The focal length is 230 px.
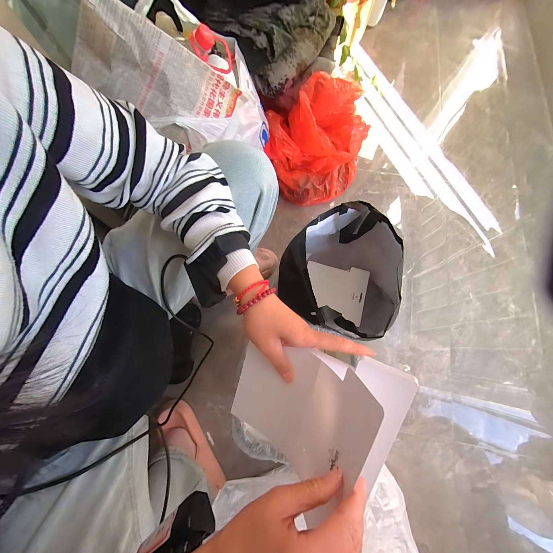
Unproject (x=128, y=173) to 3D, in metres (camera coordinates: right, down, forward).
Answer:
(-0.148, -0.102, 0.232)

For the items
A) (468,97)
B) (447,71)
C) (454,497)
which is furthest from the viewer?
(468,97)

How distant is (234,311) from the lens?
2.272 ft

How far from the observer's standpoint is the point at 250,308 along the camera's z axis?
0.832 feet

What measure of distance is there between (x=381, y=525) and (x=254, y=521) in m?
0.380

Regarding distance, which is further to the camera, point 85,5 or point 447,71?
point 447,71

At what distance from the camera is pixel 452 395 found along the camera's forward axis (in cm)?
62.3

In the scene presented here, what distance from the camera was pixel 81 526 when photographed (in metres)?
0.253

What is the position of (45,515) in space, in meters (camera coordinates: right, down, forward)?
(-0.255, 0.264, 0.258)

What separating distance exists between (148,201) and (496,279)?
0.945m

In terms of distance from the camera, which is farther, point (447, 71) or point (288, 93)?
point (447, 71)

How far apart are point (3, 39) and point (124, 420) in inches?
15.19

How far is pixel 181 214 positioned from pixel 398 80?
123.8 centimetres

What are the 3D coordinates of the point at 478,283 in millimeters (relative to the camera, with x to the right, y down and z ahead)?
(622, 23, 717)

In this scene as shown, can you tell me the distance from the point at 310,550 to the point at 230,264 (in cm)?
23.0

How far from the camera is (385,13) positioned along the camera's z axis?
1.208 m

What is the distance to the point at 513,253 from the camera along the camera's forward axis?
2.432ft

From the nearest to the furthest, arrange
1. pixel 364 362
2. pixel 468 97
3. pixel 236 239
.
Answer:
pixel 364 362 → pixel 236 239 → pixel 468 97

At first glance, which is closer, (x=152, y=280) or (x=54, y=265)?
(x=54, y=265)

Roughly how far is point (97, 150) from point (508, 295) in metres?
1.003

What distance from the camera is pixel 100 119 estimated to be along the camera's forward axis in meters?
0.194

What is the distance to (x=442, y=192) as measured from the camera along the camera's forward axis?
2.770 feet

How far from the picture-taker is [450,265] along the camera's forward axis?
739 mm
